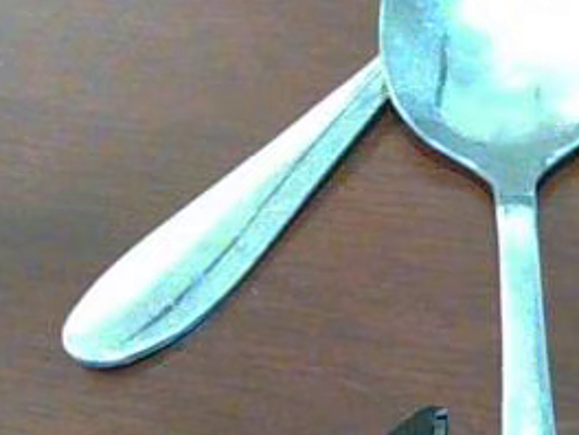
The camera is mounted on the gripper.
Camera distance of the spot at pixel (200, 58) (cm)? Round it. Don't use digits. Seventeen centimetres.
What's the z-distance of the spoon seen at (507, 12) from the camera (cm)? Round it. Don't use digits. Thirteen centimetres.
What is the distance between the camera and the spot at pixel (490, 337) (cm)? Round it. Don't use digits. Twelve centimetres.
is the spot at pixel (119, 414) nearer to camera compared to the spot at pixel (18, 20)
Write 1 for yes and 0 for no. 1
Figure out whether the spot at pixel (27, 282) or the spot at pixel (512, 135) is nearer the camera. The spot at pixel (512, 135).
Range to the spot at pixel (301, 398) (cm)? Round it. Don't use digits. Twelve centimetres.
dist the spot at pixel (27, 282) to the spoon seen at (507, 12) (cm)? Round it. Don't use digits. Eight centimetres.
